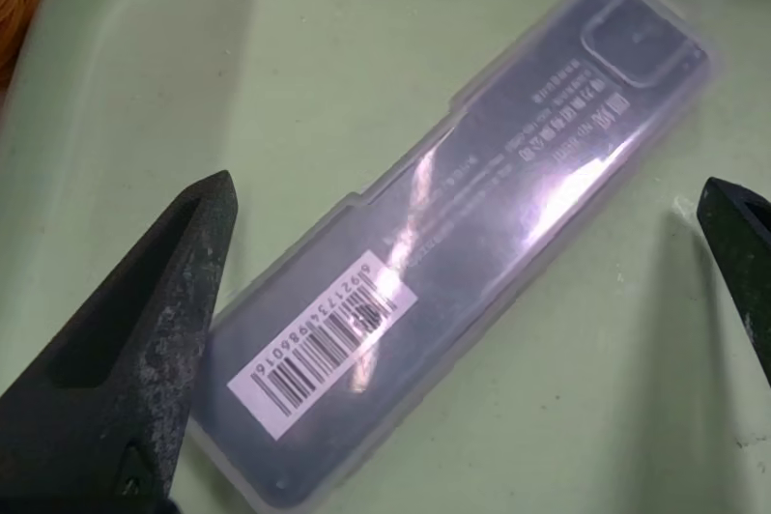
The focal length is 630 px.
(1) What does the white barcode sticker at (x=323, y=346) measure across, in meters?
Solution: 0.013 meters
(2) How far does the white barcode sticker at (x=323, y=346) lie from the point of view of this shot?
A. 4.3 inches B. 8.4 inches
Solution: A
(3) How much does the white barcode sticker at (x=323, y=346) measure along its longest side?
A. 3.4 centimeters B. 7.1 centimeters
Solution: A
